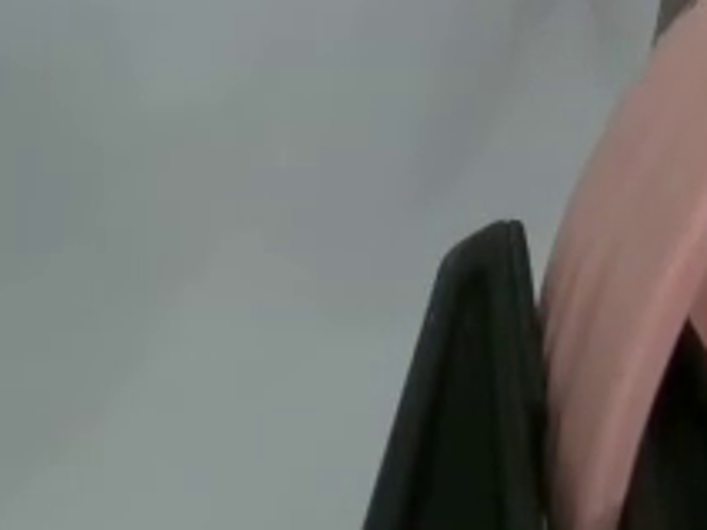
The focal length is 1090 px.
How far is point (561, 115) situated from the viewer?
0.404 metres

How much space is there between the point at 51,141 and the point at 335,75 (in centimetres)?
8.6

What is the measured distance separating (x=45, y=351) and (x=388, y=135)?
129 mm

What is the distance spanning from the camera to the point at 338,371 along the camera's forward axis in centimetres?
43.0

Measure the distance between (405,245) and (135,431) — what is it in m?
0.116

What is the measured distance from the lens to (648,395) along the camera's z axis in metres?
0.081

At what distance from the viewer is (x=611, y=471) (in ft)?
0.267

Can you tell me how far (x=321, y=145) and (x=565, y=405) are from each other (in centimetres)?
27.3

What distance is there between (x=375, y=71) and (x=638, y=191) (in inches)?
10.40

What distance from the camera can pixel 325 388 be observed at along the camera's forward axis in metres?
0.430

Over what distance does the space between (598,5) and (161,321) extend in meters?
0.184

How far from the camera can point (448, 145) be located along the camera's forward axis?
384mm

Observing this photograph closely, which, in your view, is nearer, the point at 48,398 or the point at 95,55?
the point at 95,55

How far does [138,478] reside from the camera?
16.07 inches

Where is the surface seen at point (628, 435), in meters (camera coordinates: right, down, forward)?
(0.021, 0.013, 0.081)

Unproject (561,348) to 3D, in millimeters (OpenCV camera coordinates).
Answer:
(18, 7, 94)

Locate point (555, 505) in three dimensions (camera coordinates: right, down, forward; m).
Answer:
(0.016, 0.019, 0.087)

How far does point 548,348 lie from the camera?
0.097 meters

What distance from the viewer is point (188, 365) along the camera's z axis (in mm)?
386
